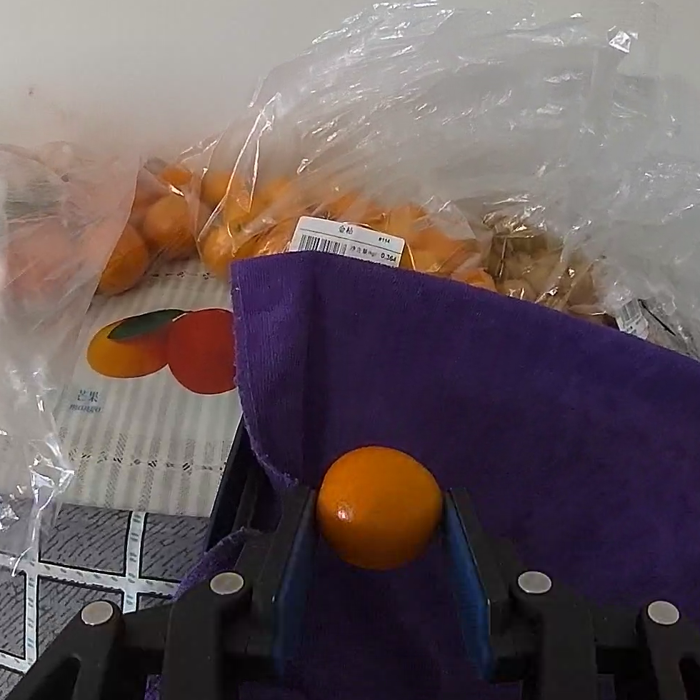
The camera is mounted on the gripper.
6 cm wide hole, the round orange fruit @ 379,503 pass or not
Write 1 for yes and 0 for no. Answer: 1
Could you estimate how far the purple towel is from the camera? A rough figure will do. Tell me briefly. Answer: Close to 20 cm.
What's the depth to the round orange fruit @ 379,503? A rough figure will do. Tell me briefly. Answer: Maybe 11 cm.
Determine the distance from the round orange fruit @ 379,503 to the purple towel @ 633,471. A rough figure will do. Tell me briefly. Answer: I get 16 cm.
